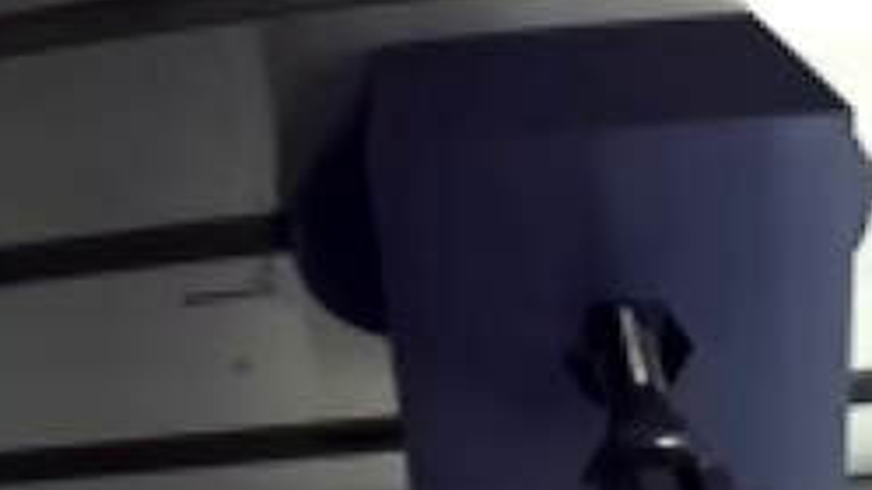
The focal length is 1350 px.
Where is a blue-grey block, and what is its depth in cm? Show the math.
Position in the image: (611, 159)
Opposite edges: (386, 316), (851, 251)
Apparent size = sqrt((851 - 386)^2 + (316 - 251)^2) = 470 px
Actual size: about 7.4 cm
Distance = focal length * actual size / apparent size = 1350 * 7.4 / 470 = 21.3 cm
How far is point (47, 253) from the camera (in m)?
0.29
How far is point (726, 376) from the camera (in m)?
0.21
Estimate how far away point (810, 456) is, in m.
0.22
